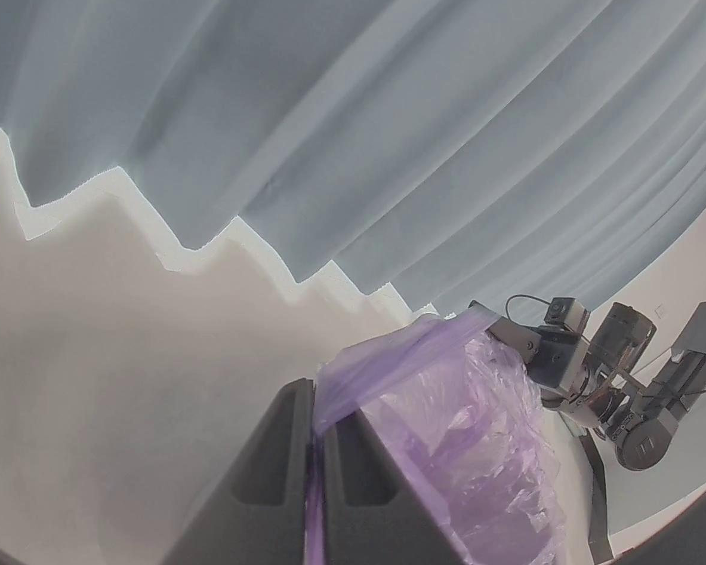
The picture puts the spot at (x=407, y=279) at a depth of 76.9 centimetres.
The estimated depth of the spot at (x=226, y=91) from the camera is 26.1 centimetres.
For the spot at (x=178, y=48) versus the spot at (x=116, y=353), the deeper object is the spot at (x=116, y=353).
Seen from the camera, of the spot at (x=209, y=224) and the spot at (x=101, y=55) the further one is the spot at (x=209, y=224).
